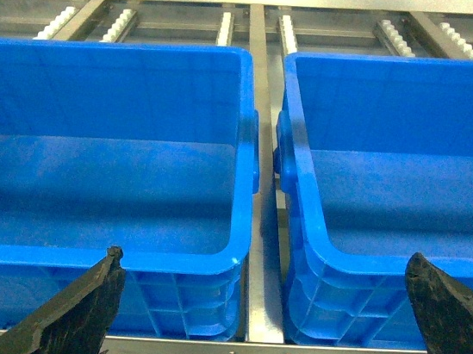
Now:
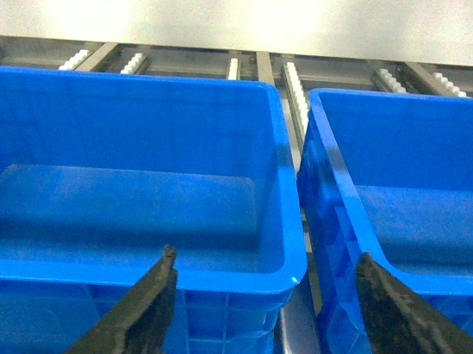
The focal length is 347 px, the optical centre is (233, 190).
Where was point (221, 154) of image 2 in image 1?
[201, 122]
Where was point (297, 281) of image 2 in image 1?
[238, 261]
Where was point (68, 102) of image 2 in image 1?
[42, 72]
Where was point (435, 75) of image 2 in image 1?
[441, 25]
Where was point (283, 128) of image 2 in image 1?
[250, 99]
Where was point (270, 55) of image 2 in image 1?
[264, 8]
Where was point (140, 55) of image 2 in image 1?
[128, 11]
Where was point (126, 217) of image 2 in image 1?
[107, 187]
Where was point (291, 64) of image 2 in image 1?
[287, 17]
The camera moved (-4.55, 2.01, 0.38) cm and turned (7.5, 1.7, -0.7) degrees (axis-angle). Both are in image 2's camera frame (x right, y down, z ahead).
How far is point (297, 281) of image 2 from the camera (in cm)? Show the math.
Same point in image 1: (238, 261)
Lens distortion: small
With the camera's turn undone = (238, 261) rotated by (-7.5, -1.7, 0.7) degrees = (226, 310)
Parallax in x = 226 - 297 = -71 px
Pixels from centre = 226 - 233 = -7 px
Depth = (focal length * move right - pixels from centre * move ahead) / parallax = (347 * (-4.55) - (-7) * 0.38) / (-71) = (-1578.85 - (-2.66)) / (-71) = -1576.19 / (-71) = 22.2 cm
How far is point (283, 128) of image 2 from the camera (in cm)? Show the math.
Same point in image 1: (250, 99)
Lens distortion: small
With the camera's turn undone = (250, 99) rotated by (-7.5, -1.7, 0.7) degrees = (240, 146)
Parallax in x = 240 - 283 = -43 px
Pixels from centre = 240 - 233 = 7 px
Depth = (focal length * move right - pixels from centre * move ahead) / parallax = (347 * (-4.55) - 7 * 0.38) / (-43) = (-1578.85 - 2.66) / (-43) = -1581.51 / (-43) = 36.8 cm
